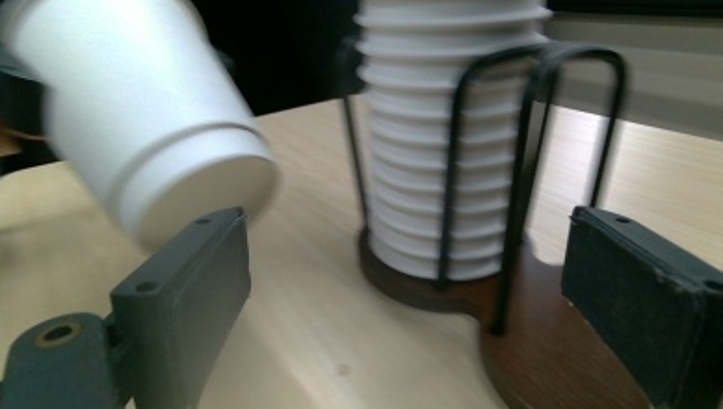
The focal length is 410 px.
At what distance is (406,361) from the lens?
0.186 meters

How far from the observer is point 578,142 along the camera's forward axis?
1.334ft

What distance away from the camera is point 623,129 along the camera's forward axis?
43.2 centimetres

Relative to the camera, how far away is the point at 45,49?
145 millimetres

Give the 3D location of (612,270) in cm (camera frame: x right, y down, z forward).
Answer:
(5.0, 1.3, 7.9)

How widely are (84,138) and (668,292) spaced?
0.169 meters

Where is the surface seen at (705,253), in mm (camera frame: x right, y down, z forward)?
(211, 30, 242)

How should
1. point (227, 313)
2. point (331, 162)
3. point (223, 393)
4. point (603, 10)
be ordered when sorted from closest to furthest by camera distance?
point (227, 313)
point (223, 393)
point (331, 162)
point (603, 10)

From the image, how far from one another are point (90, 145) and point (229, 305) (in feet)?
0.310

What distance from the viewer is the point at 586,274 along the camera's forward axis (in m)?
0.088

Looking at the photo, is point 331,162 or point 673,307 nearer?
point 673,307

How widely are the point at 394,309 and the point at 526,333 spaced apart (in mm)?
67

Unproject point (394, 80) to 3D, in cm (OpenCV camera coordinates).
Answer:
(1.5, -5.4, 17.5)

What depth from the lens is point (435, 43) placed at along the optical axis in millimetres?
160

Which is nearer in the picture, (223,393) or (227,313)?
(227,313)

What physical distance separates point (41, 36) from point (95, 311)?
0.153 metres

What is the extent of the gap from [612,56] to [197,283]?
0.171m

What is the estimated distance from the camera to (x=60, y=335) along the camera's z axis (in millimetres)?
61

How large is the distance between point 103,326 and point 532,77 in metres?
0.137

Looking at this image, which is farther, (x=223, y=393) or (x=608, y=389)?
(x=223, y=393)

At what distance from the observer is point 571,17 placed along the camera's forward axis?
139.8 centimetres

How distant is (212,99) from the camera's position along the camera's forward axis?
149 millimetres

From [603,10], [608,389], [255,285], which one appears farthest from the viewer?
[603,10]
